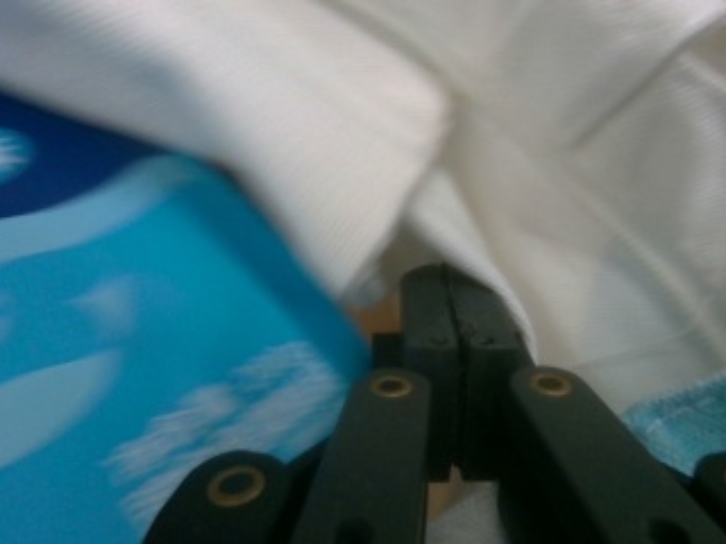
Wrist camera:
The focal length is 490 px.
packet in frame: Yes.
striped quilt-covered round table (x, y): No striped quilt-covered round table visible.
